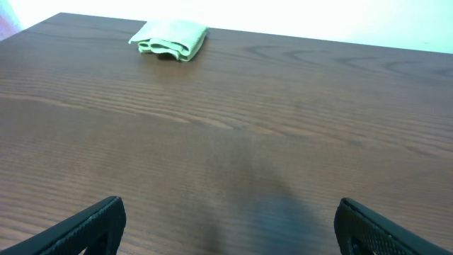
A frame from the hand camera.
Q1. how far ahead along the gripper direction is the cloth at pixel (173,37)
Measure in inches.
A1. 15.6 in.

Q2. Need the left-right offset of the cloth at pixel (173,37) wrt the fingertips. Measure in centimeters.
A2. 10.5 cm to the left.

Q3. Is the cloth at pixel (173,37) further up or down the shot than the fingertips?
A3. Up.

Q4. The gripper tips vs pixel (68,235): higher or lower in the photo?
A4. Higher.

